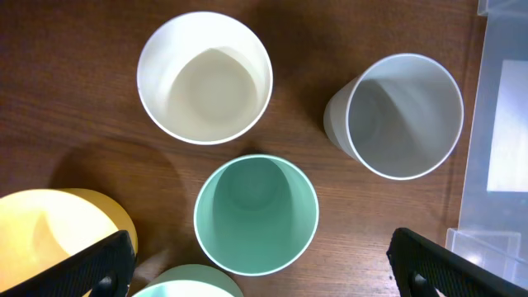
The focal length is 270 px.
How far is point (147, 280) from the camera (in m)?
0.251
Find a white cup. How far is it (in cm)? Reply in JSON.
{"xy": [394, 111], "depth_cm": 22.8}
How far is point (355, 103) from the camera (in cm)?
24.4
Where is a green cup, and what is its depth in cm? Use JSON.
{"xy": [257, 206], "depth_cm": 24.7}
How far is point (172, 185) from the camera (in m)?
0.244
